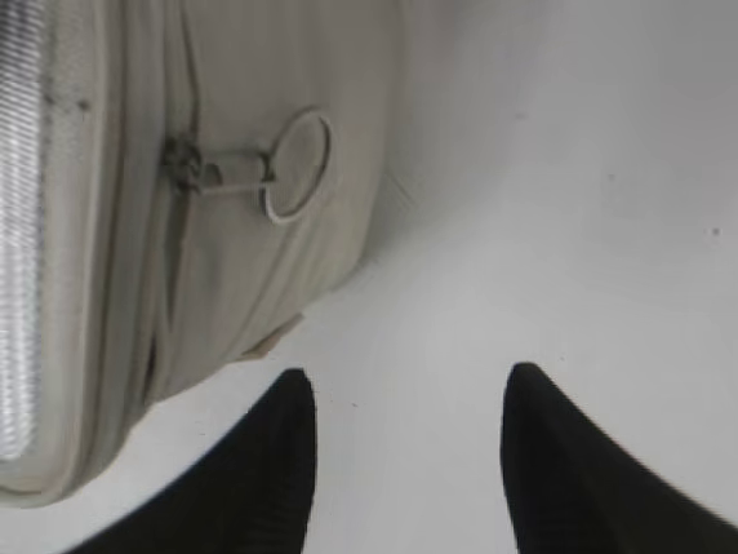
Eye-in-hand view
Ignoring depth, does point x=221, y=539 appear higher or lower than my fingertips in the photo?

lower

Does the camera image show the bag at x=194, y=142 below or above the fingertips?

above

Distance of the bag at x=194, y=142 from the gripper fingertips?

~7.6 cm

